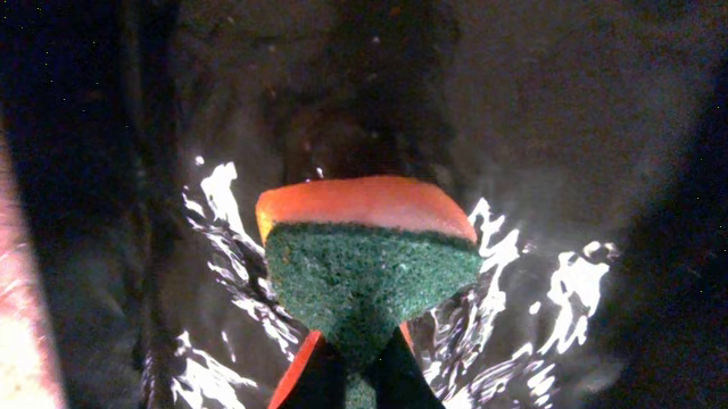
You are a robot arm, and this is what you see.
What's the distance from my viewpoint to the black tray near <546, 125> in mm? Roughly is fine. 102 mm
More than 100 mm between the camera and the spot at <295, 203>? no
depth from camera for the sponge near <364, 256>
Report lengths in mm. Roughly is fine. 75 mm
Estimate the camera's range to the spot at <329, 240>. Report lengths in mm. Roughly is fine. 75 mm
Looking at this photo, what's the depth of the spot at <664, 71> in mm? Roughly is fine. 98 mm
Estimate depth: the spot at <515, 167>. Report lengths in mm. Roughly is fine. 108 mm
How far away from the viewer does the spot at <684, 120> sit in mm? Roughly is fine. 104 mm
